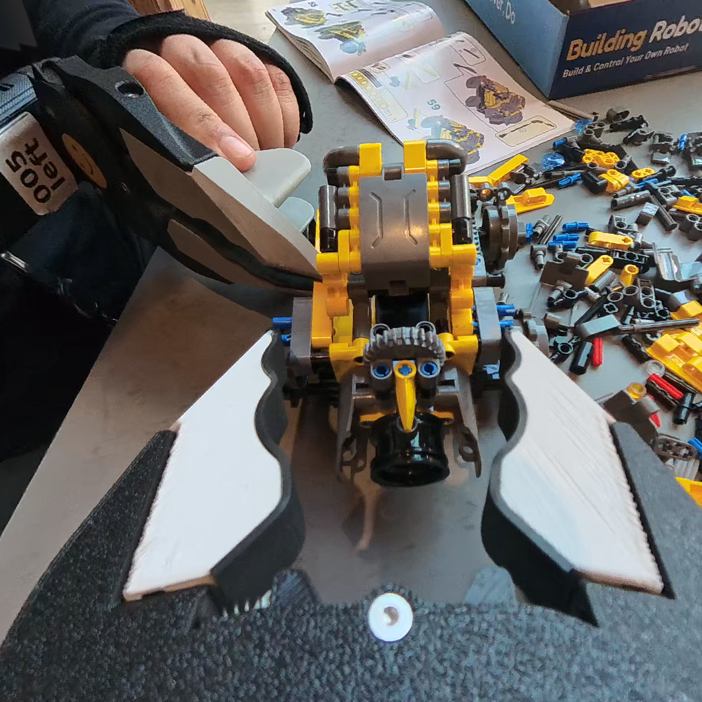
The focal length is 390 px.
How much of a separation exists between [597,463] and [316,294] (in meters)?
0.115

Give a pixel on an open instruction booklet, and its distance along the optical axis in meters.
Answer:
(431,74), 0.344 meters

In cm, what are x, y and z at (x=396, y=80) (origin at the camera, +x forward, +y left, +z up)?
(34.5, -4.3, 23.2)

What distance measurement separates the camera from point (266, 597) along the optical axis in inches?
2.79

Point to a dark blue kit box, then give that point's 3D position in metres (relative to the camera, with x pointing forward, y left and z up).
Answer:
(630, 24), at (0.279, -0.211, 0.243)

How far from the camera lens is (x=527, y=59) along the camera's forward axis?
1.111 ft

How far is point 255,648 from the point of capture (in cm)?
4.8

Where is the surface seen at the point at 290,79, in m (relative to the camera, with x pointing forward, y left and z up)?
(0.226, 0.031, 0.148)

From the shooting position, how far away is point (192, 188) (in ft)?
0.547

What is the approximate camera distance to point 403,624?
51 millimetres

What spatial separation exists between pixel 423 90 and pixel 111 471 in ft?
1.180

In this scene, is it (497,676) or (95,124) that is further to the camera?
(95,124)

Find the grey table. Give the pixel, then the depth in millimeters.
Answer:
(172, 373), 224 millimeters

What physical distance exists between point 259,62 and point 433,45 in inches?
9.64

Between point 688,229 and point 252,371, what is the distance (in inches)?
10.78

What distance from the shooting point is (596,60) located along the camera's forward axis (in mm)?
297

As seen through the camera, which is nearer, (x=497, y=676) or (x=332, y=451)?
(x=497, y=676)

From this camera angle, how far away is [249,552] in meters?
0.065

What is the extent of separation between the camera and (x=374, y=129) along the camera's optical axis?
330 mm
